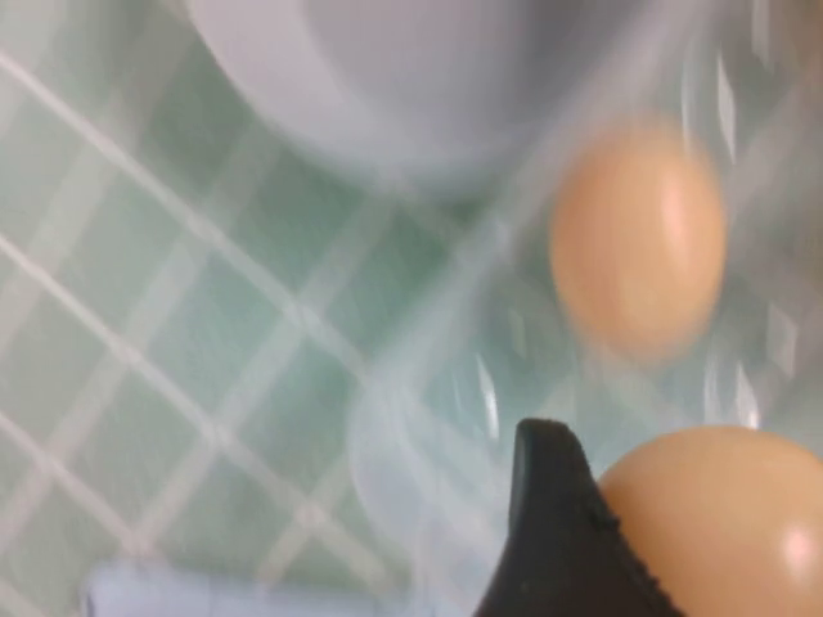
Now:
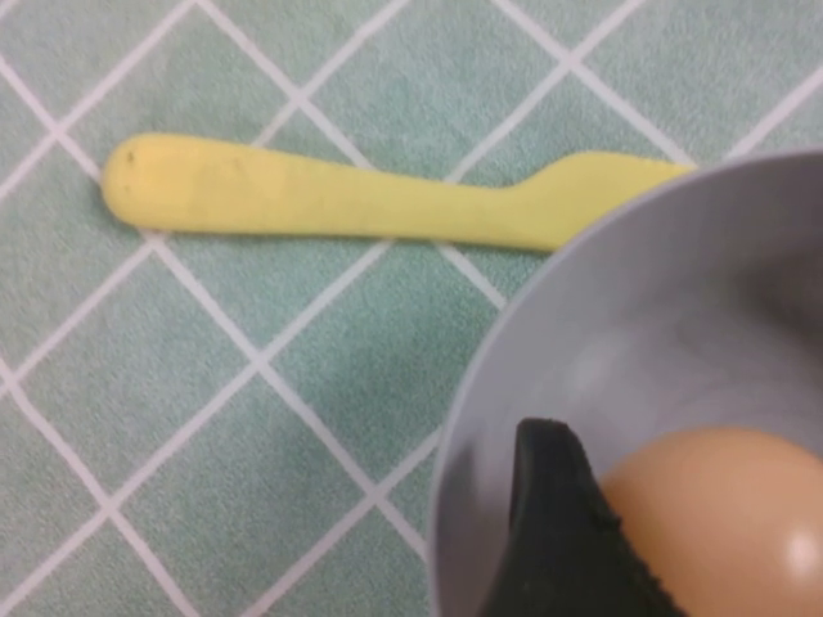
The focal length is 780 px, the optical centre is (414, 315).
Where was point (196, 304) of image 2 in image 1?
out of view
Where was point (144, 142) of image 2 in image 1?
out of view
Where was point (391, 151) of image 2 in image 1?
out of view
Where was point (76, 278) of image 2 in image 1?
out of view
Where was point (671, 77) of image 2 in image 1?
out of view
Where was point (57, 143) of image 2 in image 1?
out of view
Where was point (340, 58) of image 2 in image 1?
out of view
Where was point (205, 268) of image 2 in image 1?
out of view
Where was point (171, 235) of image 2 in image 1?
out of view
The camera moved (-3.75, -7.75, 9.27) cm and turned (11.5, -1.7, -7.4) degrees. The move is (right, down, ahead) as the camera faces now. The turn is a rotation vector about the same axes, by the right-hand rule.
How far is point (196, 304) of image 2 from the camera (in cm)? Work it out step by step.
Match in image 1: out of view, so can't triangulate
Estimated depth ≈ 21.2 cm
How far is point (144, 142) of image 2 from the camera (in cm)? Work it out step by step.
Match in image 1: out of view, so can't triangulate
Estimated depth ≈ 21.7 cm
